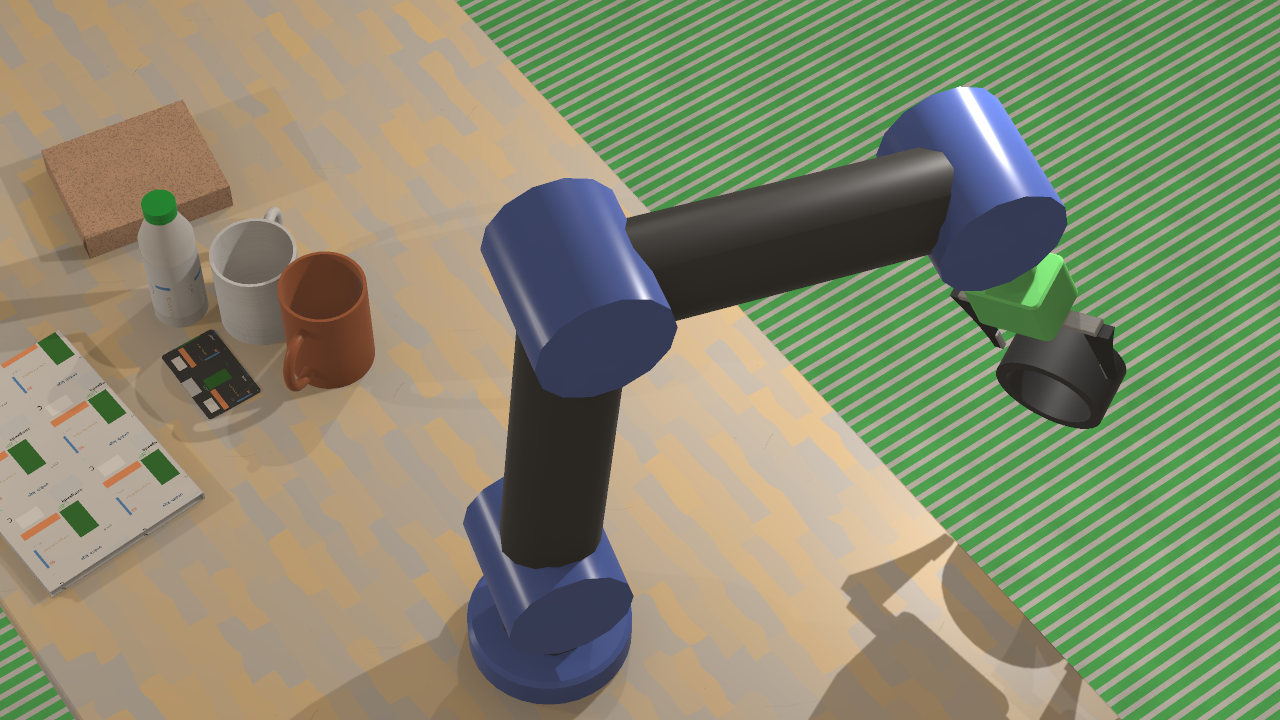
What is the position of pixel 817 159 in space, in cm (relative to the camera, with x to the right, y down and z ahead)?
(22.9, -25.9, 333.7)

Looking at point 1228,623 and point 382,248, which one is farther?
point 1228,623

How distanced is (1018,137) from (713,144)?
1.443 m

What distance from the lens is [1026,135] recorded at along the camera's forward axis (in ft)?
11.037

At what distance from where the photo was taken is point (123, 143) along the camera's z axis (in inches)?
95.95

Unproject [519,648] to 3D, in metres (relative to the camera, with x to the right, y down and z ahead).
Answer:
(-0.095, 0.229, 2.047)

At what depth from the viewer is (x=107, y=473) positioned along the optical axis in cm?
224.4

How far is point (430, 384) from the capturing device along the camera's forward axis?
2.315 m

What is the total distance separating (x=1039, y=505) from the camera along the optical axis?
3.030 meters

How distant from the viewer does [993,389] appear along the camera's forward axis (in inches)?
123.09

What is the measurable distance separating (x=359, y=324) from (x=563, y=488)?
16.12 inches

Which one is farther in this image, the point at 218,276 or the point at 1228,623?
the point at 1228,623

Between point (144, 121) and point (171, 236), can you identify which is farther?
point (144, 121)

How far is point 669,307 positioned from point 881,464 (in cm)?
56.2

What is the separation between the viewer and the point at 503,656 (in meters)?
2.114

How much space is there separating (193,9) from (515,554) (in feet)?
2.743

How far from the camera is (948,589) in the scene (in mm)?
2196
